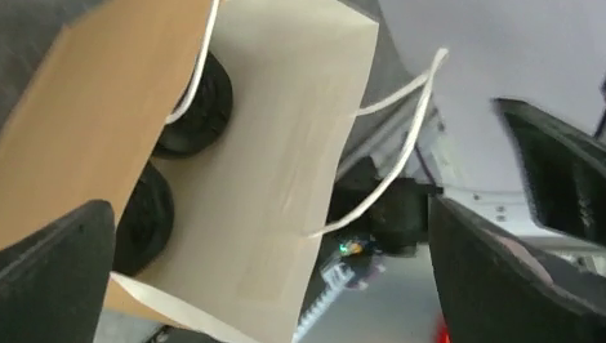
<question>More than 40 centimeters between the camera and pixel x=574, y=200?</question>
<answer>Nope</answer>
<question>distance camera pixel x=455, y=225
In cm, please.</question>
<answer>Approximately 12.6 centimeters</answer>
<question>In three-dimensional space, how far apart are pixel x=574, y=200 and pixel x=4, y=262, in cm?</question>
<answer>Approximately 22.8 centimeters</answer>
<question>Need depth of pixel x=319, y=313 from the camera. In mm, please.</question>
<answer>Approximately 698 millimeters</answer>
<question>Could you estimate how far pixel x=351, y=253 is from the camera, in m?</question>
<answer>Approximately 0.740 meters</answer>
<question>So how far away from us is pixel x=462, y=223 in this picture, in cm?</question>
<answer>Approximately 12.3 centimeters</answer>
